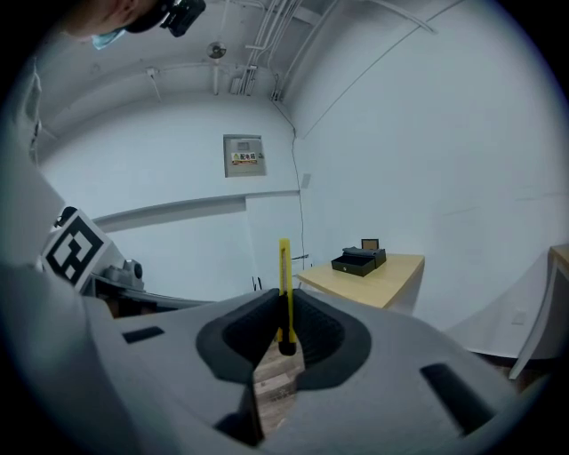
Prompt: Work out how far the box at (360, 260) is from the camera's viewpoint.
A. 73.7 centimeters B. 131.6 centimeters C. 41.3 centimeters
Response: A. 73.7 centimeters

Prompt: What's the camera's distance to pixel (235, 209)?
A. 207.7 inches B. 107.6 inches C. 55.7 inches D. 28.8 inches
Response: C. 55.7 inches

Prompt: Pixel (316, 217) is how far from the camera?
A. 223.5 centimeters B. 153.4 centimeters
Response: B. 153.4 centimeters

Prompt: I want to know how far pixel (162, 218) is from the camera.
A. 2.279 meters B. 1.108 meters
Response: B. 1.108 meters

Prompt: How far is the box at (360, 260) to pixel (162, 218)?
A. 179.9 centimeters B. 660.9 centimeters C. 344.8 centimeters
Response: A. 179.9 centimeters

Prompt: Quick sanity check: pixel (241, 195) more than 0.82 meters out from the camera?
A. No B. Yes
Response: B. Yes

